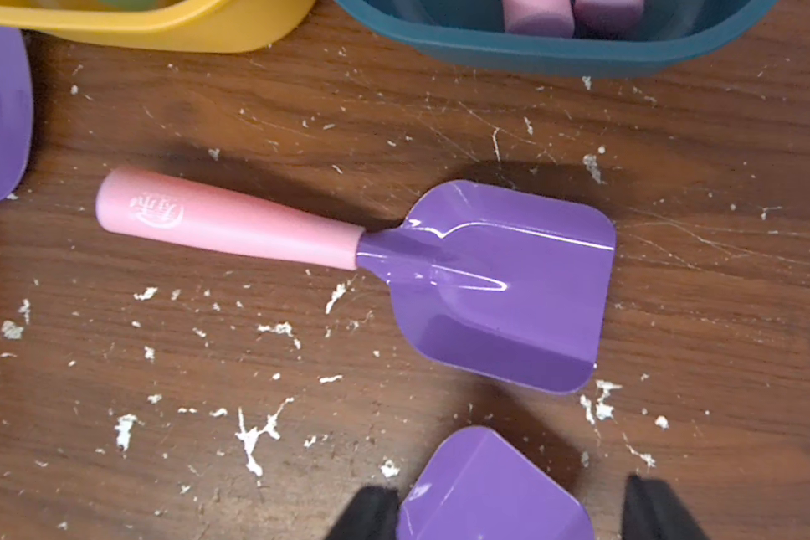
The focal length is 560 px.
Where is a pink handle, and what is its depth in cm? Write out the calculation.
Pixel: (151, 206)
Endpoints: (97, 194), (355, 250)
Span in pixels = sqrt((355 - 97)^2 + (250 - 194)^2) = 264 px
Real span: about 10.3 cm
Distance = focal length * real span / span in pixels = 560 * 10.3 / 264 = 21.8 cm
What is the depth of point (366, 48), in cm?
25.5
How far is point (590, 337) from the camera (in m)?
0.22
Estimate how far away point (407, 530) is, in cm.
22.2
